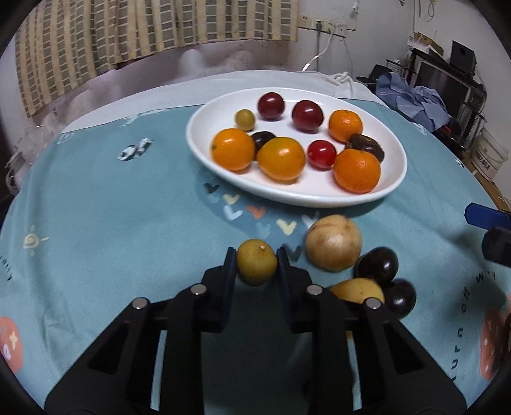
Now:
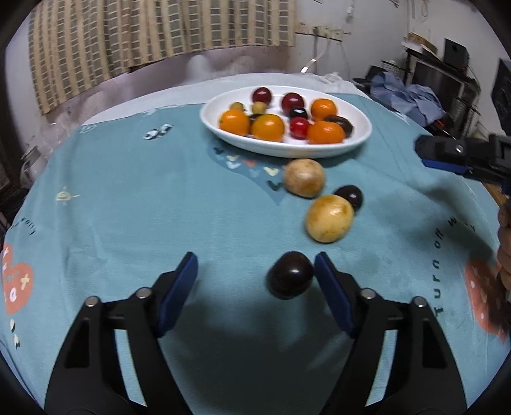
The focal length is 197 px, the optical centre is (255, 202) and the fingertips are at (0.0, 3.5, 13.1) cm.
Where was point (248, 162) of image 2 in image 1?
[255, 210]
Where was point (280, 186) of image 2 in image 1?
[299, 253]
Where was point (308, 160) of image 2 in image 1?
[342, 221]
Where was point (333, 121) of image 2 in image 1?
[362, 145]
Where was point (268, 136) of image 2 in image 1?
[282, 172]
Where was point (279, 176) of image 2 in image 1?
[298, 234]
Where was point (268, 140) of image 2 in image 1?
[282, 181]
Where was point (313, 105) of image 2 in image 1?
[331, 118]
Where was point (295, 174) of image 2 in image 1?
[325, 245]
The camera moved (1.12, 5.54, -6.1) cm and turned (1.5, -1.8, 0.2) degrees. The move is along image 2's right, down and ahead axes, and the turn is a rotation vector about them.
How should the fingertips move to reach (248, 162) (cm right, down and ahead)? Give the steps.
In image 1: (255, 210)
Lens distortion: small
Without the rotation = (255, 210) rotated by (-1.5, 1.8, -0.2) degrees = (261, 215)
Shift in y = 215 - 162 = 53 px
Pixels from centre = 215 - 202 = 13 px
Depth = (focal length × move down - pixels from centre × move ahead) / shift = (197 × 5.54 - 13 × (-6.1)) / 53 = (1091.38 - (-79.3)) / 53 = 1170.68 / 53 = 22.1 cm
Right of the camera = (x - centre x) × depth / focal length = (248 - 255) × 22.1 / 197 = -0.8 cm
Down from the camera = (y - centre y) × depth / focal length = (162 - 202) × 22.1 / 197 = -4.5 cm
From the fingertips = (right, down, depth) - fingertips = (-0.8, -4.5, 22.1) - (0.0, 3.5, 13.1) = (-0.8, -8.0, 9.0) cm
Would the fingertips close on that exact spot? no
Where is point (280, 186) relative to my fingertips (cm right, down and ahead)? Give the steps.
In image 1: (299, 253)
Lens distortion: small
Without the rotation = (299, 253) rotated by (-1.5, 1.8, -0.2) degrees = (306, 259)
Shift in y = 259 - 186 = 73 px
Pixels from centre = 259 - 202 = 57 px
Depth = (focal length × move down - pixels from centre × move ahead) / shift = (197 × 5.54 - 57 × (-6.1)) / 73 = (1091.38 - (-347.7)) / 73 = 1439.08 / 73 = 19.7 cm
Right of the camera = (x - centre x) × depth / focal length = (280 - 255) × 19.7 / 197 = 2.5 cm
Down from the camera = (y - centre y) × depth / focal length = (186 - 202) × 19.7 / 197 = -1.6 cm
From the fingertips = (right, down, depth) - fingertips = (2.5, -1.6, 19.7) - (0.0, 3.5, 13.1) = (2.5, -5.1, 6.6) cm
Would the fingertips close on that exact spot? no
